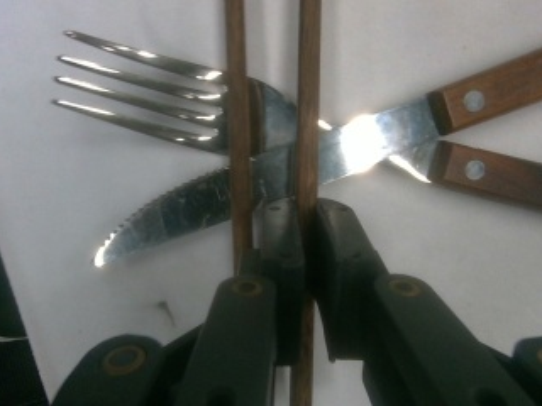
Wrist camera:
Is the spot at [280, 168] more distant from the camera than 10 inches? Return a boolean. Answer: False
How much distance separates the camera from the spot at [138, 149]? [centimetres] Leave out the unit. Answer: 11.2
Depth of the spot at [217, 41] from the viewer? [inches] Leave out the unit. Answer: 4.3
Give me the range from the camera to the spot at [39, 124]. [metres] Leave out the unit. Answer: 0.109
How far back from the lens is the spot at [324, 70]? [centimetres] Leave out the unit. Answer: 11.0
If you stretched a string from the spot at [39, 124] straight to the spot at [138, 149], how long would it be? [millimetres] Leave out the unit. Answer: 30
